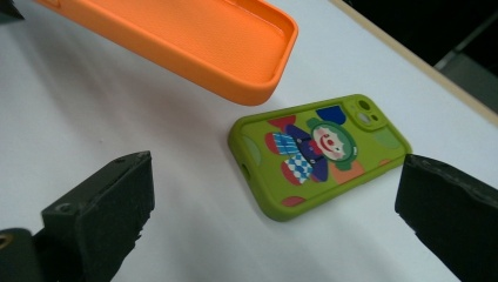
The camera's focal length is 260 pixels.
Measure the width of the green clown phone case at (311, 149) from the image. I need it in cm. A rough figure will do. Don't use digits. seven centimetres
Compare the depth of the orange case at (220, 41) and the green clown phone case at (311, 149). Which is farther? the green clown phone case
